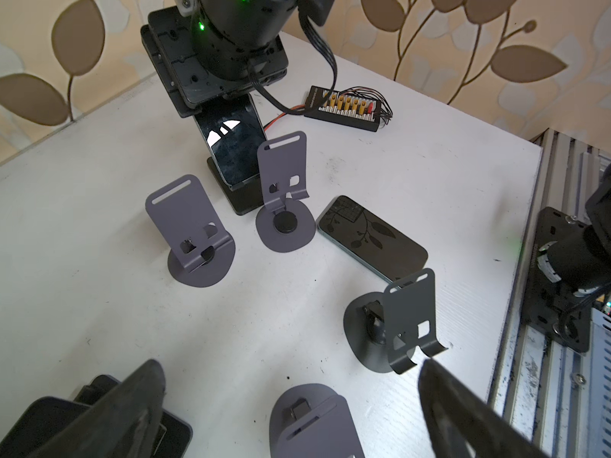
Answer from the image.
The spot at pixel [286, 441] vs the spot at pixel [396, 347], which is nearer the lens? spot at pixel [286, 441]
What depth would a depth sensor at the camera report for the spot at pixel [366, 202]? (Unit: millimeters) Leave out the unit. 399
Can you tell how far the spot at pixel [509, 276] is from the camera? (Unit: millimeters) Leave out the unit. 362
I need the actual distance from the spot at pixel [509, 276] to the spot at pixel [81, 242], not the on-screen one. (Unit: millimeters) Leave out the unit. 575
Which one's further back, the spot at pixel [81, 242] or the spot at pixel [417, 27]? spot at pixel [417, 27]
Calculate the distance from the spot at pixel [286, 441] to the spot at pixel [366, 202]. (Unit: millimeters) Leave out the unit. 302
How far does the spot at pixel [39, 95] lie from the point of view of this shot? (Unit: millimeters) Leave out the unit. 386
